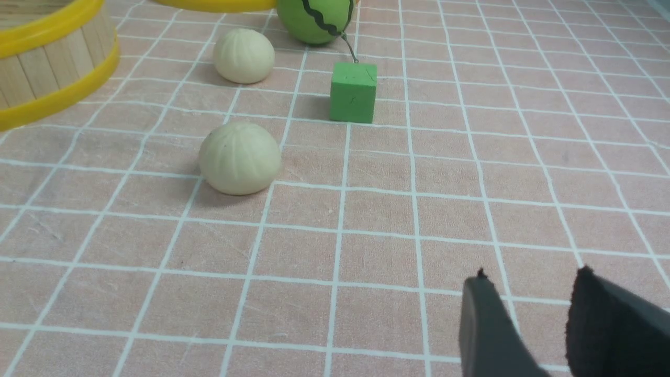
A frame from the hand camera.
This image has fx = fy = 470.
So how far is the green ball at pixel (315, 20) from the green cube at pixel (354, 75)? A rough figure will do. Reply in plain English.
Straight line: 4 inches.
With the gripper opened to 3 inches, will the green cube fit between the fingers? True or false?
True
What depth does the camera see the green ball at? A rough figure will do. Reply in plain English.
Maybe 18 inches.
